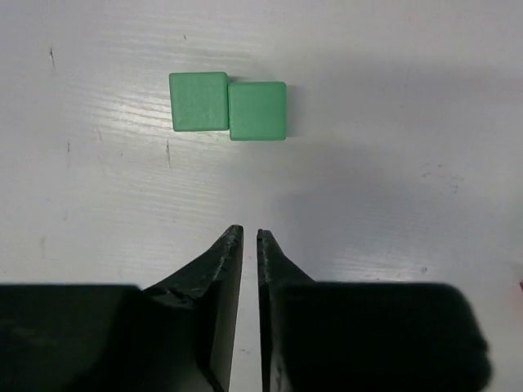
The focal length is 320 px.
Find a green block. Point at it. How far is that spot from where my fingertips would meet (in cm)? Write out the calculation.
Where the fingertips would meet: pixel (248, 234), depth ≈ 14.9 cm
Green block: pixel (257, 104), depth ≈ 16.5 cm
Forward = object depth - fingertip depth = 16.5 - 14.9 = 1.6 cm
Right of the fingertips ≈ 0.4 cm
Down from the fingertips ≈ -6.5 cm
Straight-line distance = √(forward² + right² + down²) = √(1.6² + 0.4² + (-6.5)²) = 6.7 cm
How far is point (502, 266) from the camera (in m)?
0.218
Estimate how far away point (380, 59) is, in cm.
18.6
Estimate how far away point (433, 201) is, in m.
0.207
